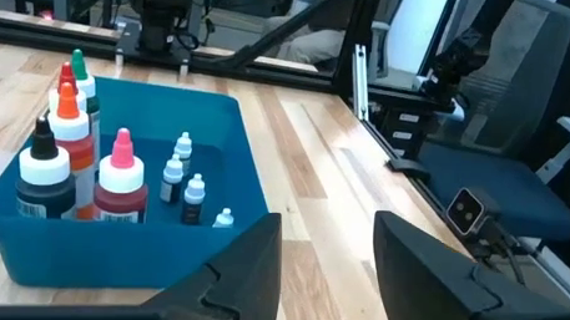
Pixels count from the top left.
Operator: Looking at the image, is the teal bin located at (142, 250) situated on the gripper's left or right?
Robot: Left
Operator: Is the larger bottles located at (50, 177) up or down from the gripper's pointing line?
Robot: Down
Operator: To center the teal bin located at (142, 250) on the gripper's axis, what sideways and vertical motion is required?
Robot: Left by 117mm, down by 100mm
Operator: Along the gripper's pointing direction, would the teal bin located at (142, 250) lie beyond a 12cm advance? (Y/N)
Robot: Y
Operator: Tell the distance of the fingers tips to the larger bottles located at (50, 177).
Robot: Roughly 218mm
